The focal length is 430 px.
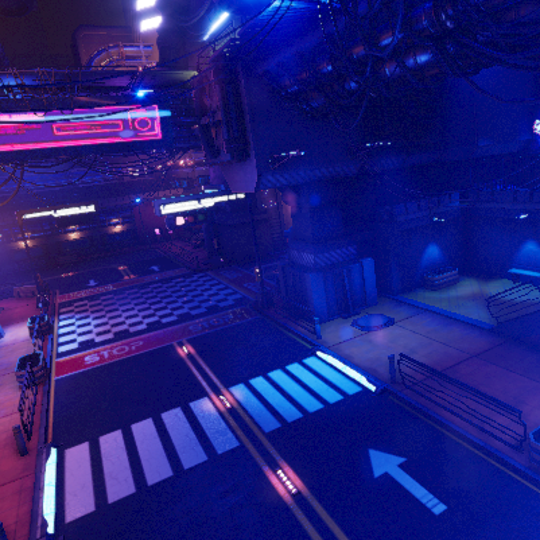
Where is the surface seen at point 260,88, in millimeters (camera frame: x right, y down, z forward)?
(-300, -8010, 18896)

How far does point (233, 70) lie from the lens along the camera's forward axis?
18.9 m

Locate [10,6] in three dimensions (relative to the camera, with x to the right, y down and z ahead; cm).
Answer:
(-3452, -3591, 6275)

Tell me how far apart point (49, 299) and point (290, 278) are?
22650 millimetres

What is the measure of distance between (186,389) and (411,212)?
15.1m

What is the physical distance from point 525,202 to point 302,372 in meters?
15.2

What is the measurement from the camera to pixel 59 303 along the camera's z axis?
36.2 m

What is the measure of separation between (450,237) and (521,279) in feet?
15.6

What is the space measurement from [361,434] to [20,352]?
20554 millimetres

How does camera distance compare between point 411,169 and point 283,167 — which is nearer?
point 283,167

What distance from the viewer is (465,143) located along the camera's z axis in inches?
977

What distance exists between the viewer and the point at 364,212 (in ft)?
81.4

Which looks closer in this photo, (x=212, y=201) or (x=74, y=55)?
(x=212, y=201)

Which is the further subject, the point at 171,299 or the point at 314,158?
the point at 171,299

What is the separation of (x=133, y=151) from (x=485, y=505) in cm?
3546

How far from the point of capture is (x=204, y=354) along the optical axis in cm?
2161

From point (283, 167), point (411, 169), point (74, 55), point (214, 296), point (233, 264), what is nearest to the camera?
point (283, 167)

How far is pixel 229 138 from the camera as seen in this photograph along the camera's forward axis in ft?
63.0

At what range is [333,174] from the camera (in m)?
21.6

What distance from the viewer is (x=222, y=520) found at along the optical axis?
11297 millimetres

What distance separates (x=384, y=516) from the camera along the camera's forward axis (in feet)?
33.6

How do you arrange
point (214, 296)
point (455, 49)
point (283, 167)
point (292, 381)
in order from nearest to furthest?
point (455, 49)
point (292, 381)
point (283, 167)
point (214, 296)

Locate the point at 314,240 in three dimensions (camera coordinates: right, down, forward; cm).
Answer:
(246, -159, 2245)
